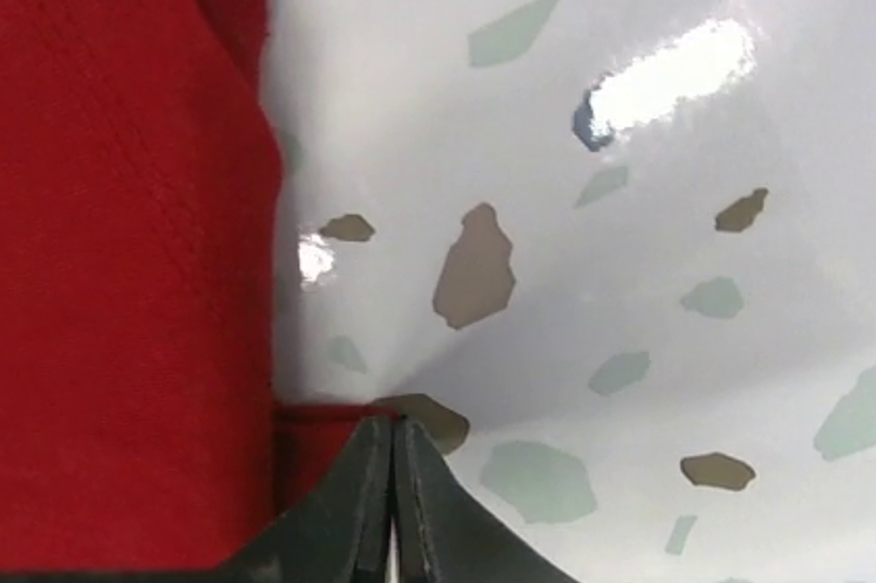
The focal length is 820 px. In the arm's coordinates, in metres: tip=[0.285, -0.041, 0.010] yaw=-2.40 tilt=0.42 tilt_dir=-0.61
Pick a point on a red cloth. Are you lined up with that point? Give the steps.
Red cloth: pixel (1, 169)
Where the gripper would land: (394, 426)
Offset right in the image ~ -0.064 m
Offset up in the image ~ 0.047 m
Image right, in the arm's axes = (cos(yaw), sin(yaw)) = (cos(-2.40), sin(-2.40)) = (-0.737, -0.675)
Image up, in the arm's axes = (-sin(yaw), cos(yaw)) = (0.675, -0.737)
Move = offset right * image right + offset up * image up = -0.064 * (-0.737, -0.675) + 0.047 * (0.675, -0.737) = (0.079, 0.009) m
Target = tip + move = (0.285, -0.041) + (0.079, 0.009) = (0.364, -0.032) m
Distance to move = sqrt(0.079**2 + 0.009**2) = 0.080 m
Lined up (within 0.02 m)? 0.080 >= 0.02, so no
